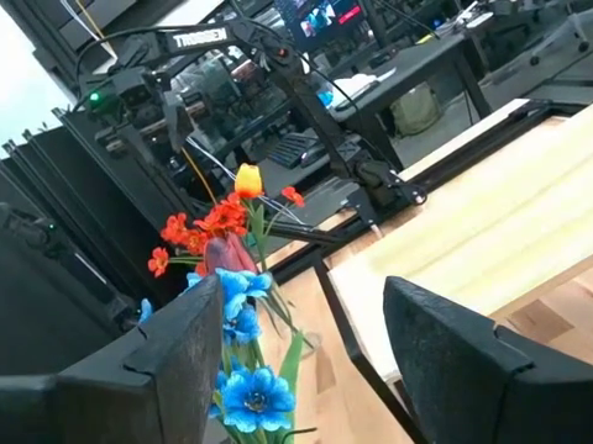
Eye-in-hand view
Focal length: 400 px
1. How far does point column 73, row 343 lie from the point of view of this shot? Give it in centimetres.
220.6 centimeters
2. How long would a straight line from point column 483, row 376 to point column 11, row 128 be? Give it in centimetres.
308.1 centimeters
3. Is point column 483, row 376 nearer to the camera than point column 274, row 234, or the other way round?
Point column 483, row 376
